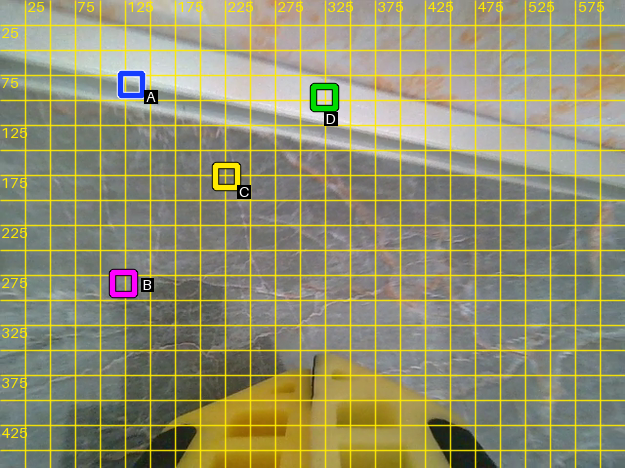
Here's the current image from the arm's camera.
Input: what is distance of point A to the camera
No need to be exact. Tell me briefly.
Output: Roughly 12 cm from the viewpoint.
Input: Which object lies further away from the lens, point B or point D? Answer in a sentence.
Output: Point D, it's more distant.
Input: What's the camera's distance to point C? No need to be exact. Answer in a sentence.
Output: The depth is 12 cm.
